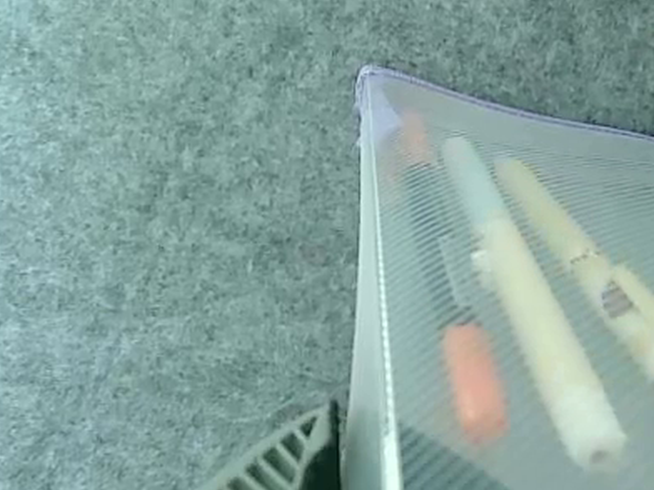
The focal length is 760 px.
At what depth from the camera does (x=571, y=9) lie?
22.8 cm

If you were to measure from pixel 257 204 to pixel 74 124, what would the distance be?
57 millimetres

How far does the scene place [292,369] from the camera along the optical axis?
245 mm

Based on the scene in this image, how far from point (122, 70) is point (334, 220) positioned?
2.93 inches

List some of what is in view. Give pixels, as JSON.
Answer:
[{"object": "pouch", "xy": [586, 337]}]

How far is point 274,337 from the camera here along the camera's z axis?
0.796 ft

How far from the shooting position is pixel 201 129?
23.2 centimetres

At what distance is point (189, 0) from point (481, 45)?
0.085m

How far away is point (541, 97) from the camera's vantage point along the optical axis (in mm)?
235

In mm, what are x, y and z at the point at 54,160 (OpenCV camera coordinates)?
(-80, -24, 234)

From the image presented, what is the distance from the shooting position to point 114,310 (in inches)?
9.54

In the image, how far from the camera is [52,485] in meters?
0.254

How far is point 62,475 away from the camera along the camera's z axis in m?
0.253

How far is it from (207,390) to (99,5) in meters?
0.118

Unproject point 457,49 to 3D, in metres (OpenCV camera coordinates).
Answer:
(0.039, -0.058, 0.229)
